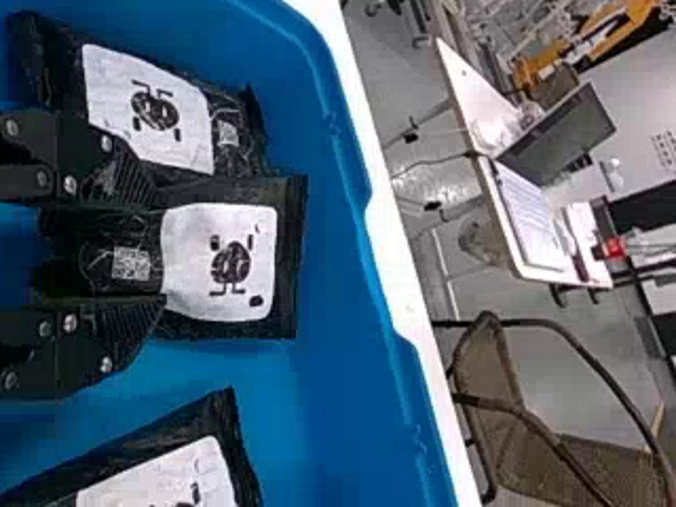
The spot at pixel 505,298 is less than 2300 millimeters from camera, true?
No
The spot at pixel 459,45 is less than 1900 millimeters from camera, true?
No
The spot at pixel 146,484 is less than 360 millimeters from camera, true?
Yes
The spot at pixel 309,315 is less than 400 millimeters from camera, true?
Yes
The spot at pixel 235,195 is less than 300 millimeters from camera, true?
Yes
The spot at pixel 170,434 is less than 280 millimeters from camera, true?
Yes
